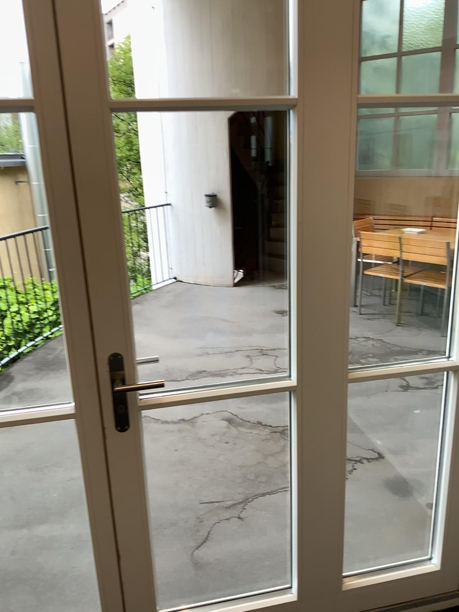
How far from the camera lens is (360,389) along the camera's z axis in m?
2.88

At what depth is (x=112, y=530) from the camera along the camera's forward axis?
1.49m

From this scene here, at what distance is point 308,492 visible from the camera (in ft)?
5.24

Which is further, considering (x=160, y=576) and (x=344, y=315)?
(x=160, y=576)

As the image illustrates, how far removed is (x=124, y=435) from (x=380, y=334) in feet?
5.39

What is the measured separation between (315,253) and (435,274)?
95 cm

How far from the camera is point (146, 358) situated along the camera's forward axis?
4.07 meters

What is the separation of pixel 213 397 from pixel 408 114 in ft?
5.03

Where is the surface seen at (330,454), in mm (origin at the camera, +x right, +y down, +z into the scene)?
(313, 479, 1571)

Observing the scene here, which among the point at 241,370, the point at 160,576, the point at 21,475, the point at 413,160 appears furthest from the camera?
the point at 241,370

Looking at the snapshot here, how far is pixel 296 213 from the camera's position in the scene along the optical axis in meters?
1.37

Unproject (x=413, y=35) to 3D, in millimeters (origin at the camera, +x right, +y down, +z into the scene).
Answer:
(774, -1102, 2127)

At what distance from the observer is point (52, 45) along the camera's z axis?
1.12m

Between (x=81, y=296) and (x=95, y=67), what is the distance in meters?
0.54

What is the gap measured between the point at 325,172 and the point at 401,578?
1442 millimetres

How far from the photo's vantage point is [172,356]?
4.12m

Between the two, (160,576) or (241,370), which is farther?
(241,370)

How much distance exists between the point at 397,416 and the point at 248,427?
3.08ft

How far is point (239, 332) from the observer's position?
4180 mm

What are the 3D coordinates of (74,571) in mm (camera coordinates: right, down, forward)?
(-614, 1082, 2023)

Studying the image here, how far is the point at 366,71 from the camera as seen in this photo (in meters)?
2.49

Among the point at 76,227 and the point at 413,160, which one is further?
the point at 413,160

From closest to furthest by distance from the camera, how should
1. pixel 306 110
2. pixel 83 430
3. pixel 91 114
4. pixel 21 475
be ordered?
pixel 91 114 < pixel 306 110 < pixel 83 430 < pixel 21 475
